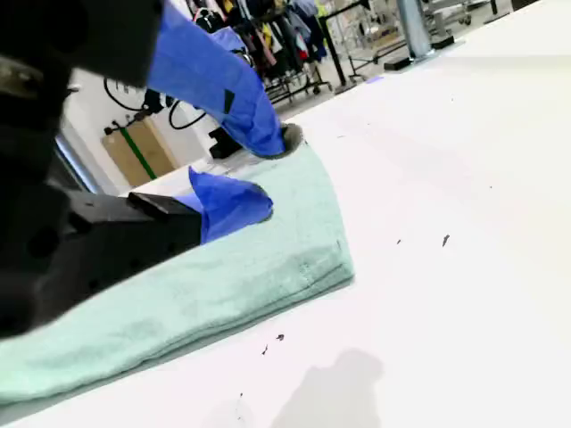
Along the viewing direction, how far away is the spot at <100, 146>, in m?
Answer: 3.098 metres
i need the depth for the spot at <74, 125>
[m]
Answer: 3.022 metres
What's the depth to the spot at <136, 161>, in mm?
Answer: 3140 millimetres
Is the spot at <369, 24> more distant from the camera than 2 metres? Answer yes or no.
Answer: yes
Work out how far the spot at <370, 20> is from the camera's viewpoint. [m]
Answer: 3.458 metres
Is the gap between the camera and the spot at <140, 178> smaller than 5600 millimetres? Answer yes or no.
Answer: yes
